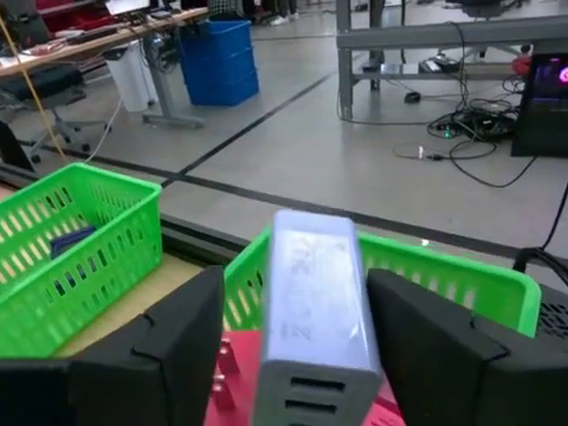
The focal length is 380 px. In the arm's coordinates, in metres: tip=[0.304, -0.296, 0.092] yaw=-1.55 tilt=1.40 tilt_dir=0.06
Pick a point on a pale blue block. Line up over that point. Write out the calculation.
Pale blue block: at (314, 301)
Spot straight below the gripper: (293, 280)
Gap right in the image ≈ 0.005 m
Gap up in the image ≈ -0.020 m
Image right, in the arm's axes = (cos(yaw), sin(yaw)) = (cos(-1.55), sin(-1.55)) = (0.021, -1.000)
Image up, in the arm's axes = (-sin(yaw), cos(yaw)) = (1.000, 0.021)
Move = gap right × image right + gap up × image up = 0.005 × (0.021, -1.000) + (-0.020) × (1.000, 0.021) = (-0.020, -0.005) m
Goal = tip + move = (0.304, -0.296) + (-0.020, -0.005) = (0.284, -0.301) m
Length of the move = √((-0.020)² + (-0.005)²) = 0.021 m
Already lined up (within 0.02 m)? 0.021 ≥ 0.02, so no
